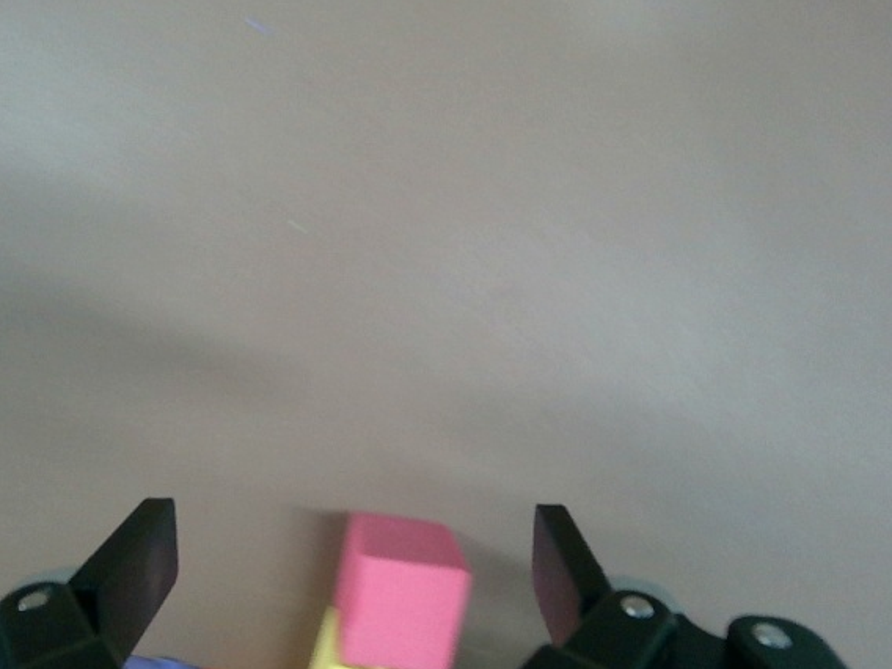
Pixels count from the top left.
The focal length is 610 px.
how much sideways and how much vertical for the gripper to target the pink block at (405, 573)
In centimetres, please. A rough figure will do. right by 2 cm and down by 9 cm
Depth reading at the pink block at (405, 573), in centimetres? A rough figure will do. ~31 cm
